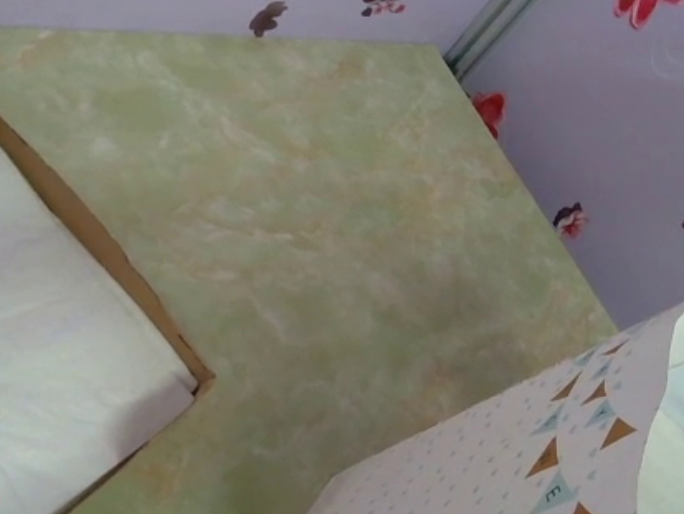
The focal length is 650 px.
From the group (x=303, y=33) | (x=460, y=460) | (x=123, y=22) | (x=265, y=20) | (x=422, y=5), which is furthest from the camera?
(x=422, y=5)

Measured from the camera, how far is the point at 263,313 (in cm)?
46.9

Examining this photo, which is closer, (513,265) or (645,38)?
(513,265)

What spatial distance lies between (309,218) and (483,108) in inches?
16.09

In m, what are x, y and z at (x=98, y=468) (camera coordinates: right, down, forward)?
(-0.128, 0.111, 0.328)

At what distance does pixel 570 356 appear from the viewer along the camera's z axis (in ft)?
2.07

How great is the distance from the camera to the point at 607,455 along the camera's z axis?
18.7 cm

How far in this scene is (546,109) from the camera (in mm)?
798

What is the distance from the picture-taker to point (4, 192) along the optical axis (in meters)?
0.38

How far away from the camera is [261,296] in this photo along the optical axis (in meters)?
0.48

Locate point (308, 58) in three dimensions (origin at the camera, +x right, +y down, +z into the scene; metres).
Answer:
(-0.034, -0.197, 0.663)

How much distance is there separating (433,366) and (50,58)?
0.38 m

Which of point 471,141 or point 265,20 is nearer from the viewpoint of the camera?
point 265,20

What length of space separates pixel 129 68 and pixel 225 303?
0.22 m

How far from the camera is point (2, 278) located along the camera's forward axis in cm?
35.2

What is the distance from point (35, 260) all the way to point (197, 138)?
0.644 feet

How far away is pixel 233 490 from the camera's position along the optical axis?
0.39m

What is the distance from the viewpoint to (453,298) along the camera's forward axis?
1.921 ft

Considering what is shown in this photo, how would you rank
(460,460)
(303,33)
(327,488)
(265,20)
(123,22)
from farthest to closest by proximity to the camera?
(303,33) > (265,20) > (123,22) > (327,488) > (460,460)

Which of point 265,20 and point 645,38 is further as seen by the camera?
point 645,38

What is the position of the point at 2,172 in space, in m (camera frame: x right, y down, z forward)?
(-0.204, -0.051, 0.382)

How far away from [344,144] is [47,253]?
1.052 feet

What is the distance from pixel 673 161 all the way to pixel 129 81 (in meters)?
0.55
